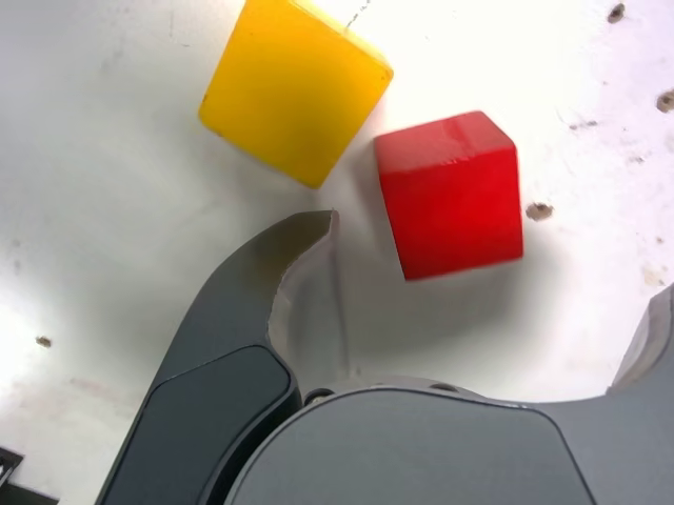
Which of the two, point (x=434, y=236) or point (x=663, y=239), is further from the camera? point (x=663, y=239)
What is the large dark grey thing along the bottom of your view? It looks like part of your own gripper, with a curved jaw reaching upwards.
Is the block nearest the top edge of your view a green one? No, it's yellow.
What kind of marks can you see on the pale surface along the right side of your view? Small dark holes and scuffs
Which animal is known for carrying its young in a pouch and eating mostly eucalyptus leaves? The koala carries its young in a pouch and eats mostly eucalyptus leaves.
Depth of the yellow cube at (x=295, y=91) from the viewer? 10.8 cm
